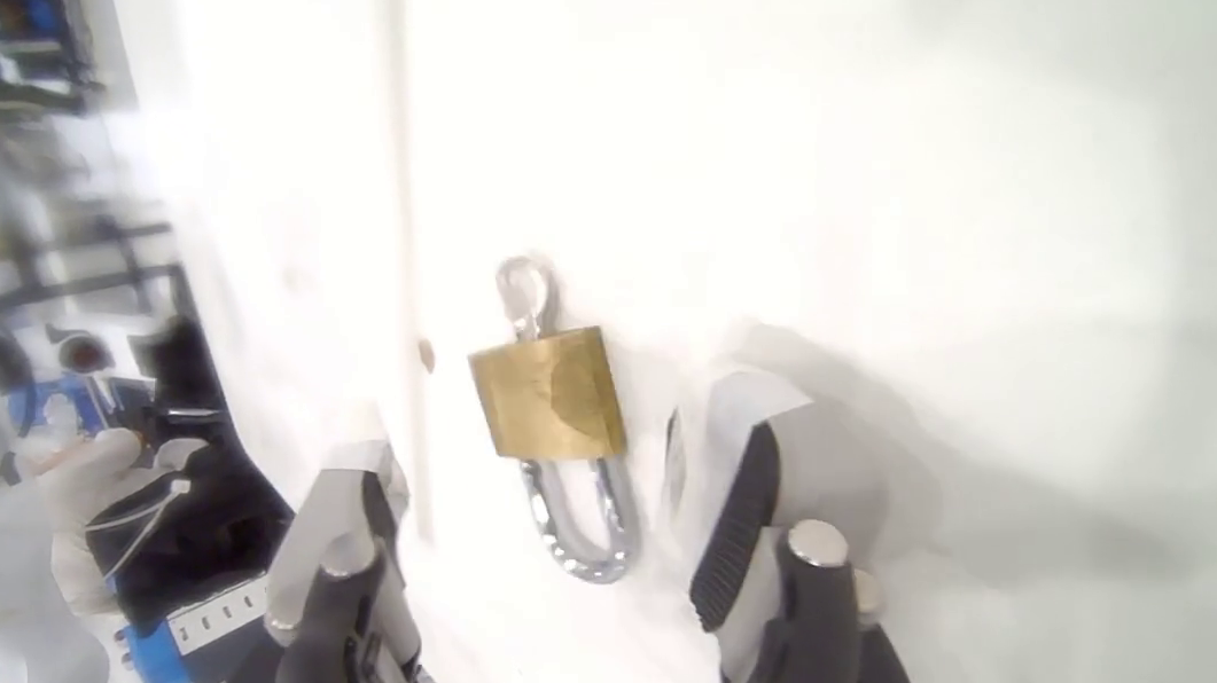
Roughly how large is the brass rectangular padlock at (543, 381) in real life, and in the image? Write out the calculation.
Real size ≈ 3.2 cm
Endpoints: (533, 339), (562, 459)
Size in the image = √((562 - 533)² + (459 - 339)²) = 123 px
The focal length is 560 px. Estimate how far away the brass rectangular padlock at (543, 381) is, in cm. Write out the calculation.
Distance = focal length · real size / size in the image = 560 · 3.2 / 123 = 14.6 cm
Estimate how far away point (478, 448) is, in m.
0.201
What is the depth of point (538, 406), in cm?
14.4
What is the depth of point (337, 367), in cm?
27.4
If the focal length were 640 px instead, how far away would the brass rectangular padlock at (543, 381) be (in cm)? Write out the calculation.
Distance = focal length · real size / size in the image = 640 · 3.2 / 123 = 16.7 cm
